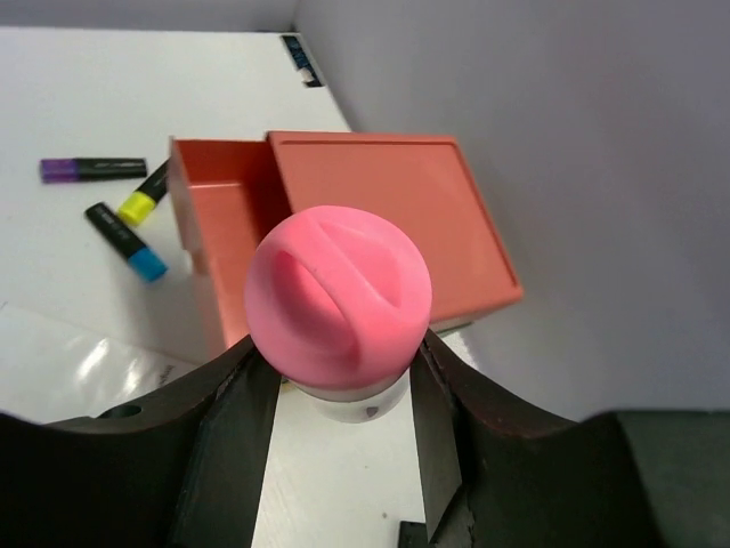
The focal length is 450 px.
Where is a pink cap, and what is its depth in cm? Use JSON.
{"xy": [339, 299], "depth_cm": 10.0}
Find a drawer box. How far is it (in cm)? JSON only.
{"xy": [394, 177], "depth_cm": 40.3}
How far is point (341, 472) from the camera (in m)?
0.499
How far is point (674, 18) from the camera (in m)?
0.360
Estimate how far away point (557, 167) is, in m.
0.473
